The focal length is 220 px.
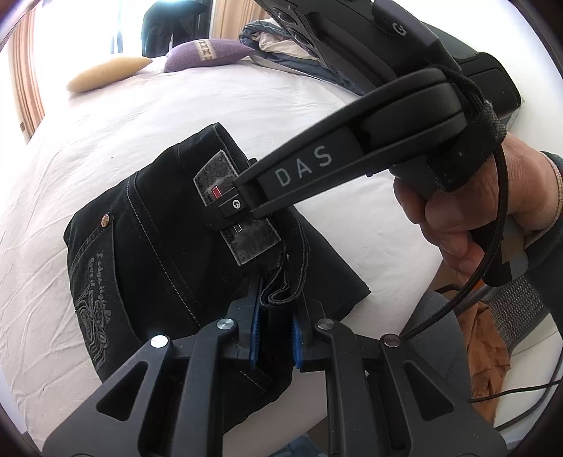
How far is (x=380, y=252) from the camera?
30.5 centimetres

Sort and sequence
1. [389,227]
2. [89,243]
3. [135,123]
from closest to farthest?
[89,243] < [389,227] < [135,123]

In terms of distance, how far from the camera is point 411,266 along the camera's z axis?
300mm

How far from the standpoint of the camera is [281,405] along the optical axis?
0.161 meters

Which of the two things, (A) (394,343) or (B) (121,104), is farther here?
(B) (121,104)

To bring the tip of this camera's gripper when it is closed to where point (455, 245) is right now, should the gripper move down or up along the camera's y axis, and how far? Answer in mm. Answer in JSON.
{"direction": "up", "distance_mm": 24}

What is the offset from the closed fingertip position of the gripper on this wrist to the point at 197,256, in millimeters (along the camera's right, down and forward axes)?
(-49, -15, 6)

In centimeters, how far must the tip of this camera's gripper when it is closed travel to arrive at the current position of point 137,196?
11.6

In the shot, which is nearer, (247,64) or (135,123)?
(135,123)

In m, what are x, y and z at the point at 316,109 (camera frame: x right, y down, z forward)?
(0.137, -0.371, 0.619)

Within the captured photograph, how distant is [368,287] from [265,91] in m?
0.692

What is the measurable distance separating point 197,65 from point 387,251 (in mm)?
1062

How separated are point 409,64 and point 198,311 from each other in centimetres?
16.5

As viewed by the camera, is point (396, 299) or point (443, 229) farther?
point (396, 299)

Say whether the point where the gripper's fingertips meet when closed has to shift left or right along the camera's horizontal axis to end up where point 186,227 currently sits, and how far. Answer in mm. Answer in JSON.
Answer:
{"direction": "left", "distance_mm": 59}

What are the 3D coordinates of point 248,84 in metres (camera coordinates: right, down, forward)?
(-0.095, -0.528, 0.689)

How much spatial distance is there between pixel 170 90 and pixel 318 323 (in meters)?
0.801

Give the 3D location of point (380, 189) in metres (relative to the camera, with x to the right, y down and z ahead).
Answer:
(0.220, -0.075, 0.408)

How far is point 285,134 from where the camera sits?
18.45 inches

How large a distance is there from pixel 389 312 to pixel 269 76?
0.996 metres

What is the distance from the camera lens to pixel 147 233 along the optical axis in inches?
5.39

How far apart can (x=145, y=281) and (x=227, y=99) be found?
0.603m

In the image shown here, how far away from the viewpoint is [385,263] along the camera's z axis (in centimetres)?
29.4

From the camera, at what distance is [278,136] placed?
1.498ft

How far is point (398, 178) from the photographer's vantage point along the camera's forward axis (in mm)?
100

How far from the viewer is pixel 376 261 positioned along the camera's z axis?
293 mm

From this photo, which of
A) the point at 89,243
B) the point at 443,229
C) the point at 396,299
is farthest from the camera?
the point at 396,299
